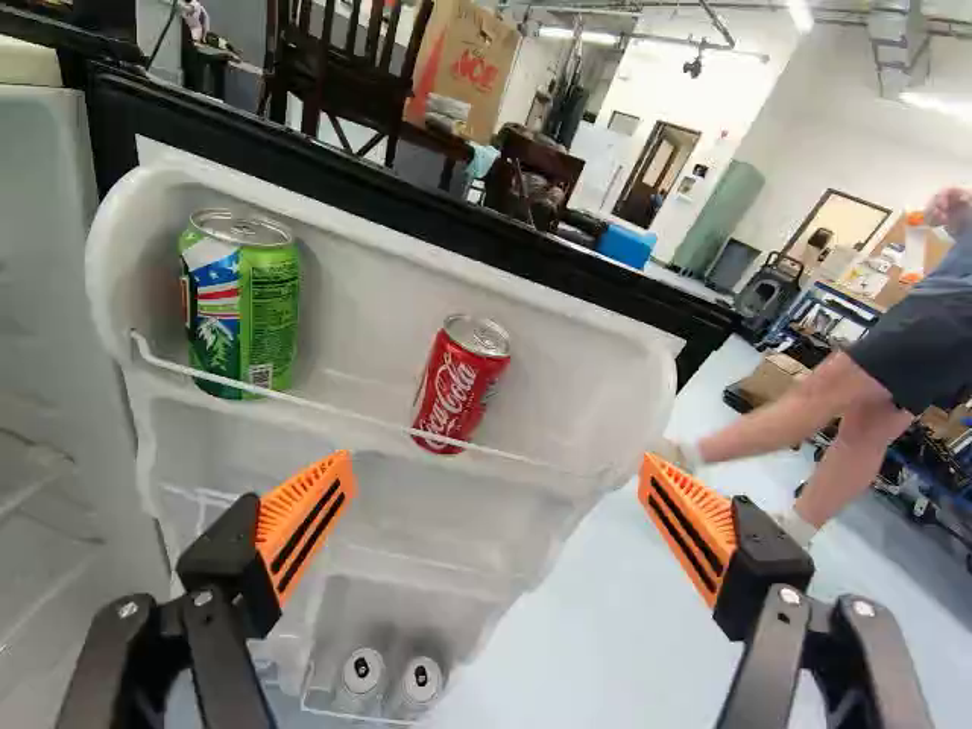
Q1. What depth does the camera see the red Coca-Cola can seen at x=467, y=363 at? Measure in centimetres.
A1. The depth is 24.3 cm.

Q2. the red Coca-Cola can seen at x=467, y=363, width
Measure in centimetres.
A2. Around 5.2 cm, I'd say.

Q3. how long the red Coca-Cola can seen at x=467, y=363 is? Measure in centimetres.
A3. 9.4 cm, roughly.

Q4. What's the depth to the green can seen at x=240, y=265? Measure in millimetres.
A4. About 206 mm from the camera.

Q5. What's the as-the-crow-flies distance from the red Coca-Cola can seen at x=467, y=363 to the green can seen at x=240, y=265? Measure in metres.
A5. ~0.142 m

